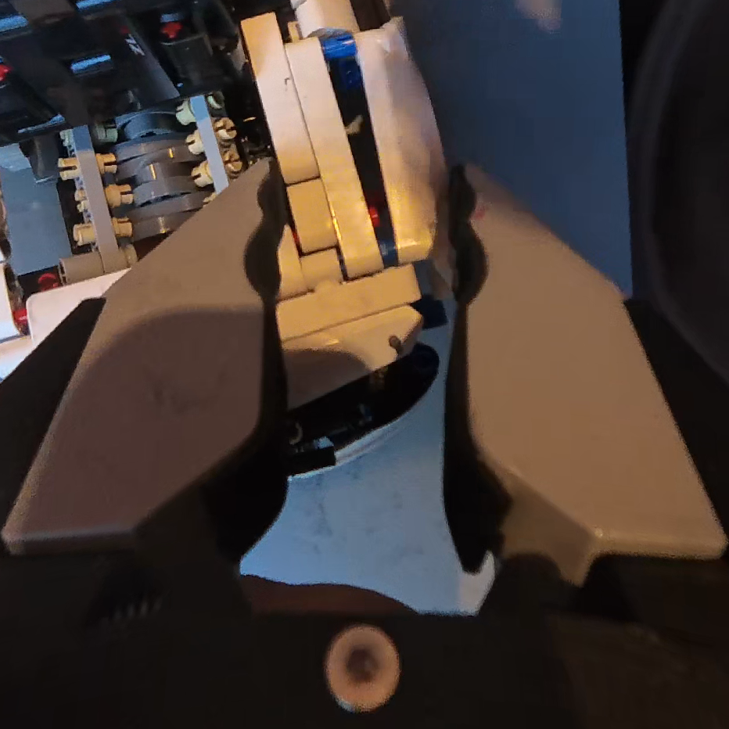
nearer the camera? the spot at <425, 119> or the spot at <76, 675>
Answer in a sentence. Measured from the camera, the closer of the spot at <425, 119> and the spot at <76, 675> is the spot at <76, 675>.
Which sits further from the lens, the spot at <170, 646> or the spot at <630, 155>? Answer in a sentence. Between the spot at <630, 155> and the spot at <170, 646>, the one lying at greater depth is the spot at <630, 155>.
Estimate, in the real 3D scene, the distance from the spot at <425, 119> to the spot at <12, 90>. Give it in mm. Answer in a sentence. The spot at <425, 119> and the spot at <12, 90> sit about 84 millimeters from each other.
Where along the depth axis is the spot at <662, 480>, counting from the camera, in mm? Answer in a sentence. From the viewpoint of this photo, the spot at <662, 480> is 72 millimeters away.
